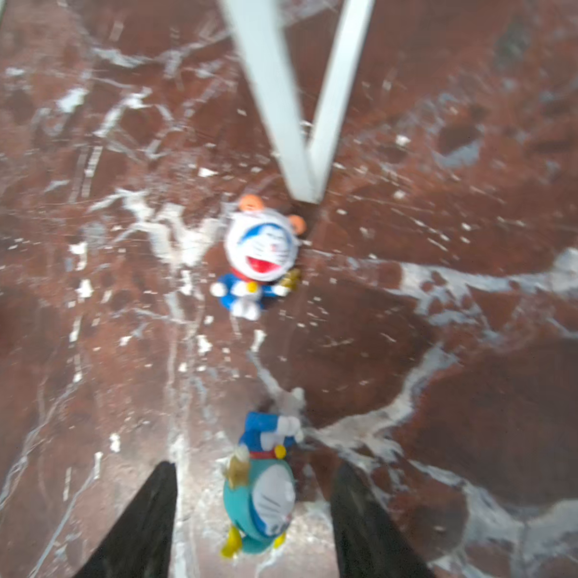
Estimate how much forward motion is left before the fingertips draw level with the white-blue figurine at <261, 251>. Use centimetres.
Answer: approx. 6.4 centimetres
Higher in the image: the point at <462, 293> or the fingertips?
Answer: the point at <462, 293>
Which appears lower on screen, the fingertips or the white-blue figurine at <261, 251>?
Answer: the fingertips
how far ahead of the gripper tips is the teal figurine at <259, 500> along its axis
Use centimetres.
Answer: approx. 1.2 centimetres
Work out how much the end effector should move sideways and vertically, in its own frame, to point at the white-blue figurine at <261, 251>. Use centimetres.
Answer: 0.7 centimetres right, 4.1 centimetres up
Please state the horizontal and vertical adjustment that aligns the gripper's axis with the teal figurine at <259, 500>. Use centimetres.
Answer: 0.5 centimetres right, 2.9 centimetres down
